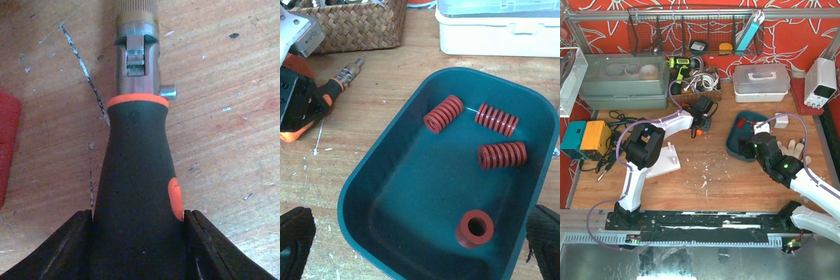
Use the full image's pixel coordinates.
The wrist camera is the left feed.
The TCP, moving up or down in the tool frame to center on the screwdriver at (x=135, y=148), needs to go 1.2 inches up.
